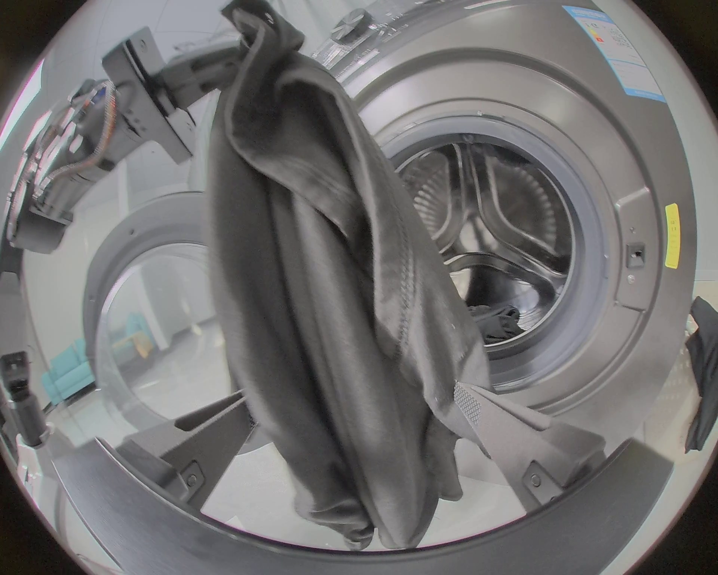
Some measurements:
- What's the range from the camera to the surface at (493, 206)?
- Around 34.8 centimeters
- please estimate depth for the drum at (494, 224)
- Around 36.0 centimeters
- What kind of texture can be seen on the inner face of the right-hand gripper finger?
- It has a fine, grid-like textured patch.
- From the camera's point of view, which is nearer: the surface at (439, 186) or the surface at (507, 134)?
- The surface at (507, 134)
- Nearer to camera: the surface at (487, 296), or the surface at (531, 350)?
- The surface at (531, 350)
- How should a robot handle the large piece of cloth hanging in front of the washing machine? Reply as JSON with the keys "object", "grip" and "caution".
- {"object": "large dark grey cloth", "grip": "pinch a gathered fold firmly between the fingers", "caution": "keep the loose fabric from snagging on the machine's door or rim"}
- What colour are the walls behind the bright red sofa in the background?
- The sofa in the background is not red but teal, and the surroundings are pale.
